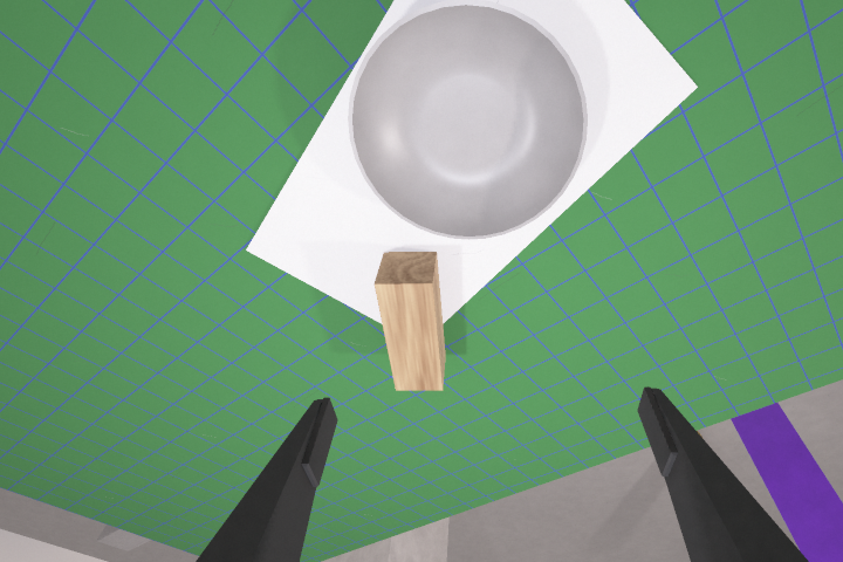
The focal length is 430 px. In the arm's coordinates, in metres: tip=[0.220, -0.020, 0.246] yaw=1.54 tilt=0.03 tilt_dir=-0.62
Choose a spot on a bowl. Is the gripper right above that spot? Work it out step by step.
Bowl: at (467, 120)
Where the gripper would land: (482, 121)
Gap right in the picture ≈ -0.011 m
Gap up in the picture ≈ 0.002 m
Picture right, in the arm's axes = (cos(yaw), sin(yaw)) = (cos(1.54), sin(1.54)) = (0.031, 1.000)
Picture up, in the arm's axes = (-sin(yaw), cos(yaw)) = (-1.000, 0.031)
Move = gap right · picture right + gap up · picture up = -0.011 · (0.031, 1.000) + 0.002 · (-1.000, 0.031) = (-0.002, -0.011) m
New position = tip + move = (0.220, -0.020) + (-0.002, -0.011) = (0.218, -0.031) m
Length of the move = √((-0.002)² + (-0.011)²) = 0.011 m
Lined up (within 0.02 m)? 0.011 < 0.02, so yes
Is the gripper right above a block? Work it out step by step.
Block: at (412, 319)
Where the gripper would land: (482, 121)
Gap right in the picture ≈ -0.069 m
Gap up in the picture ≈ -0.162 m
Picture right, in the arm's axes = (cos(yaw), sin(yaw)) = (cos(1.54), sin(1.54)) = (0.031, 1.000)
Picture up, in the arm's axes = (-sin(yaw), cos(yaw)) = (-1.000, 0.031)
Move = gap right · picture right + gap up · picture up = -0.069 · (0.031, 1.000) + (-0.162) · (-1.000, 0.031) = (0.160, -0.074) m
New position = tip + move = (0.220, -0.020) + (0.160, -0.074) = (0.380, -0.094) m
Length of the move = √(0.160² + (-0.074)²) = 0.176 m
Lined up (within 0.02 m)? 0.176 ≥ 0.02, so no
